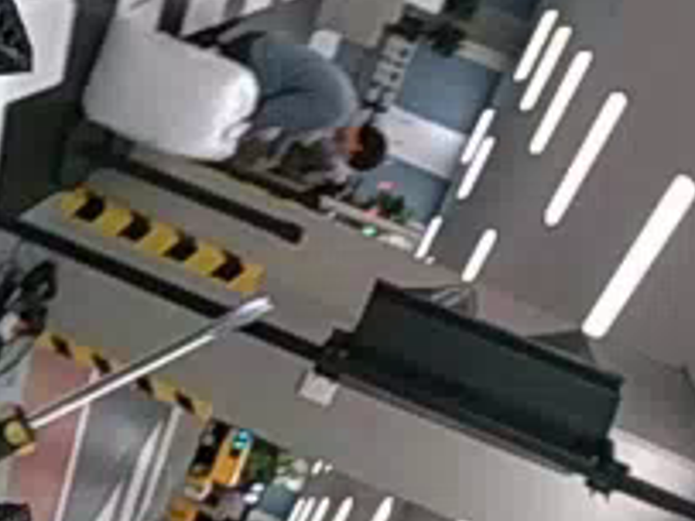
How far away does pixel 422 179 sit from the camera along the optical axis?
13202 millimetres

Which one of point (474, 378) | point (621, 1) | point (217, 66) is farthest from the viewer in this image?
point (621, 1)

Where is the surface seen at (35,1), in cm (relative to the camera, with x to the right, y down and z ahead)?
(-86.9, -72.1, 204.2)

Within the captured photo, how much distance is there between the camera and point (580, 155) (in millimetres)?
6846

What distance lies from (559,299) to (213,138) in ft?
12.580

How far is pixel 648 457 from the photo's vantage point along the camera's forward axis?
9.005 ft

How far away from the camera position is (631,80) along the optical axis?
6504 mm

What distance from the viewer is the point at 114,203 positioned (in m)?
2.785

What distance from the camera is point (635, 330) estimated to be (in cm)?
419.5

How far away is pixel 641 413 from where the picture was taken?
2.916 meters

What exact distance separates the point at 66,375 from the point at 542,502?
2501 mm

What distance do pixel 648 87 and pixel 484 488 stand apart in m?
4.173

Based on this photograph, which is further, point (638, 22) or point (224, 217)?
point (638, 22)

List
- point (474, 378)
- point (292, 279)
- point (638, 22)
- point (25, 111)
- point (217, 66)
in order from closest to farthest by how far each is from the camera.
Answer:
1. point (474, 378)
2. point (25, 111)
3. point (217, 66)
4. point (292, 279)
5. point (638, 22)

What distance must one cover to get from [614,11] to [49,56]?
761.9 centimetres

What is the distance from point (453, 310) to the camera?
200.6cm

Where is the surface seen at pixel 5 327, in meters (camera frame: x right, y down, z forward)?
(-1.220, 0.238, 2.568)

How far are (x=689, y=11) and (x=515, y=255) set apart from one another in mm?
2820

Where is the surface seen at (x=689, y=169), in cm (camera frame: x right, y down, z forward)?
(200.2, -53.0, 448.1)

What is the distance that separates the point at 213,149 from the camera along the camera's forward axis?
2.628 meters

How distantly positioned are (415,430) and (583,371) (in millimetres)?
1008

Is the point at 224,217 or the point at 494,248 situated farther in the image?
the point at 494,248

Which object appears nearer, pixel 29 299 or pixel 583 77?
pixel 29 299
